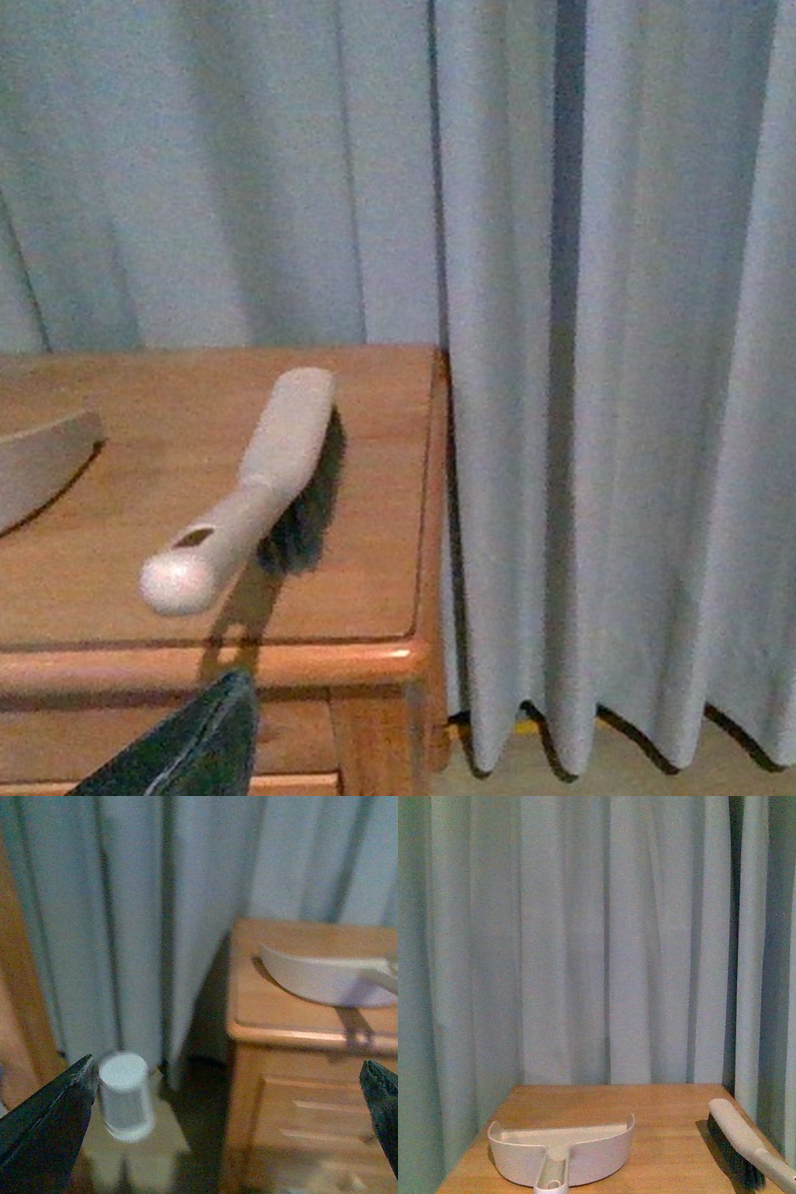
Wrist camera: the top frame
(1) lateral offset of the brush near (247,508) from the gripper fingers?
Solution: 12.6 centimetres to the left
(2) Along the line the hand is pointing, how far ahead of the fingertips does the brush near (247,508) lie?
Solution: 23.5 centimetres
